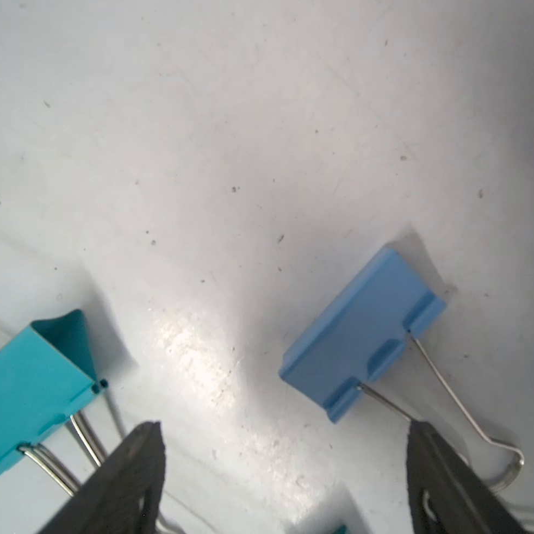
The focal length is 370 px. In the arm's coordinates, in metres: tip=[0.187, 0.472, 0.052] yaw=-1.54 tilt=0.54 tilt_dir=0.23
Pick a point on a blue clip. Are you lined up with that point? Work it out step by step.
Blue clip: pixel (35, 384)
Going straight down, the gripper lands at: (297, 396)
Error right in the picture ≈ -0.087 m
Error up in the picture ≈ 0.005 m
Picture right, in the arm's axes = (cos(yaw), sin(yaw)) = (cos(-1.54), sin(-1.54)) = (0.031, -1.000)
Picture up, in the arm's axes = (-sin(yaw), cos(yaw)) = (1.000, 0.031)
Move = error right · picture right + error up · picture up = -0.087 · (0.031, -1.000) + 0.005 · (1.000, 0.031) = (0.002, 0.087) m
Target = tip + move = (0.187, 0.472) + (0.002, 0.087) = (0.189, 0.559) m
Length of the move = √(0.002² + 0.087²) = 0.087 m
Lined up (within 0.02 m)? 0.087 ≥ 0.02, so no
